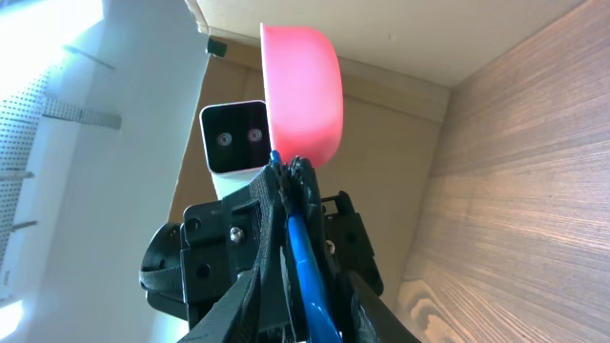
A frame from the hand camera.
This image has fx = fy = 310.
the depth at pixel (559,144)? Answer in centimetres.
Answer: 45.1 cm
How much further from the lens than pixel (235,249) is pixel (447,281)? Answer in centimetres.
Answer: 51.3 cm
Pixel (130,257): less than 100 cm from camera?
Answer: nope
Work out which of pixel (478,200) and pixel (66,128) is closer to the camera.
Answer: pixel (478,200)
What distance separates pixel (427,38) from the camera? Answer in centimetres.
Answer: 69.7 cm
